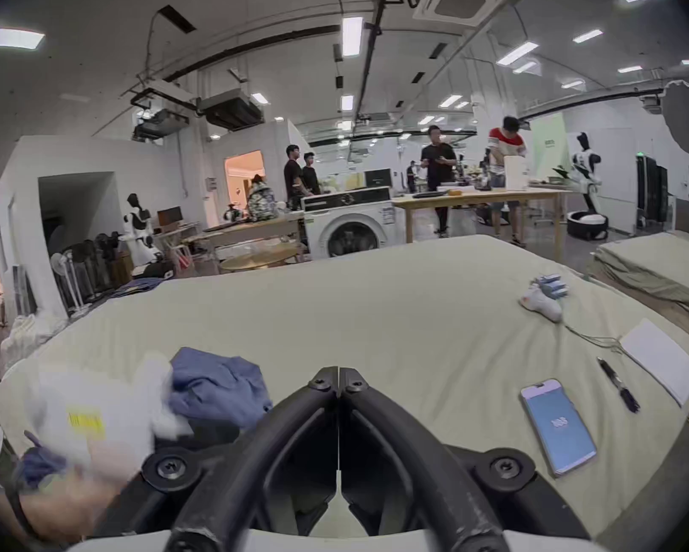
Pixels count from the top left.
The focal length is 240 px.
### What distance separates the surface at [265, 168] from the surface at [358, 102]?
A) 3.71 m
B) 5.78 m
A) 3.71 m

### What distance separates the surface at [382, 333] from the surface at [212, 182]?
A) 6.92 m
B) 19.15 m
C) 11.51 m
A) 6.92 m

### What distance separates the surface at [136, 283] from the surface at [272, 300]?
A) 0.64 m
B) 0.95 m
B) 0.95 m

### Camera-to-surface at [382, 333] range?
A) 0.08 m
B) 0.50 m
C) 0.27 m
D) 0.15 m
B) 0.50 m

